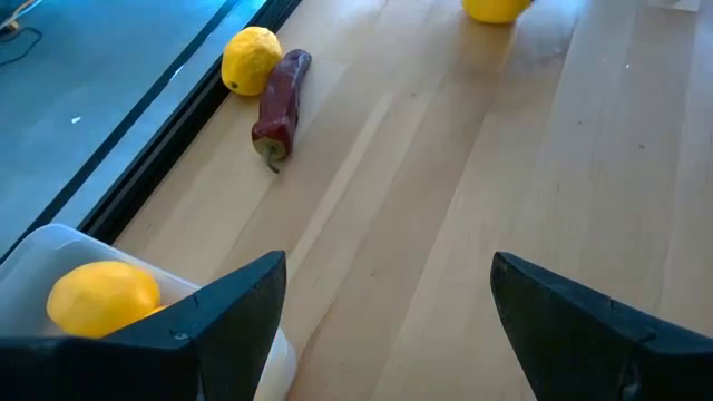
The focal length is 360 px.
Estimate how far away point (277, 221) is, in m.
0.28
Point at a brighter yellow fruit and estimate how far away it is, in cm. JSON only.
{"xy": [105, 294], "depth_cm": 21.8}
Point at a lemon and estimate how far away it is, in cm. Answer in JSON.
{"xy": [253, 50], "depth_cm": 31.9}
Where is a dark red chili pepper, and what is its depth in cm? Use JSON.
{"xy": [275, 126], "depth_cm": 28.7}
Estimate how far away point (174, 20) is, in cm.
195.0
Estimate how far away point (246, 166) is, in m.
0.31
